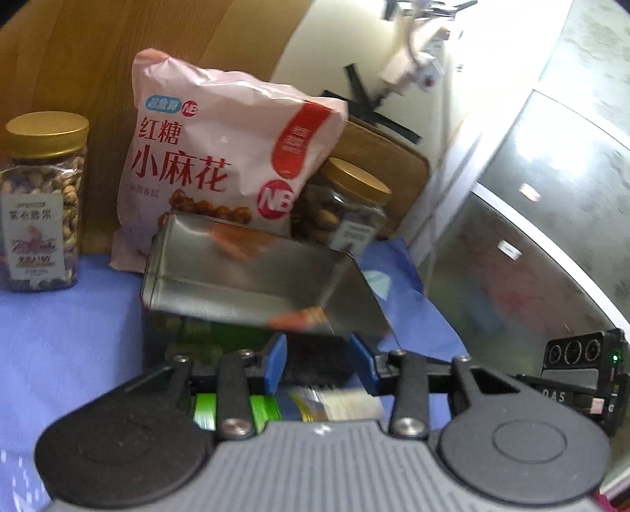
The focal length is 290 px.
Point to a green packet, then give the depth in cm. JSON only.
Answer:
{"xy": [266, 409], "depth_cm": 20.0}

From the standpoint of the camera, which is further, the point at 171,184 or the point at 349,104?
the point at 349,104

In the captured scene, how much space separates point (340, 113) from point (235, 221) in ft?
0.56

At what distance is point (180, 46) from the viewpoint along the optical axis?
203 millimetres

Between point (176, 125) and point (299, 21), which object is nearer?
point (176, 125)

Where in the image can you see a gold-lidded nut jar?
[41,201]

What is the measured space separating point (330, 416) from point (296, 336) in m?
0.06

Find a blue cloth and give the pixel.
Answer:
(66, 335)

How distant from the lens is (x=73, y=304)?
20.2 centimetres

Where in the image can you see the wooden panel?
(71,66)

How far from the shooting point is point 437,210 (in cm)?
57.4

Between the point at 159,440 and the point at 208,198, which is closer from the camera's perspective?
the point at 159,440

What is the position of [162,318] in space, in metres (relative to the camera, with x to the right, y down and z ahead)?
(-0.101, 0.030, 0.166)

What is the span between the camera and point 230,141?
24.7 cm

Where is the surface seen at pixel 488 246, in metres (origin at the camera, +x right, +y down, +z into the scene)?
(0.324, -0.047, 0.507)

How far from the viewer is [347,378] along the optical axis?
0.898 feet

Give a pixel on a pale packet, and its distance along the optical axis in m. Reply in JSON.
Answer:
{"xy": [342, 405], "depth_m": 0.199}

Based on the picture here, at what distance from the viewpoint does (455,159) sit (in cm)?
53.5

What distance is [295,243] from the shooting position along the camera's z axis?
302mm

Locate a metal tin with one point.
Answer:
(244,275)

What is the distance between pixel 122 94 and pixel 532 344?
28.06 inches

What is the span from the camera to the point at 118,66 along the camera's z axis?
179mm

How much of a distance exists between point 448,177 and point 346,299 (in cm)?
42.6
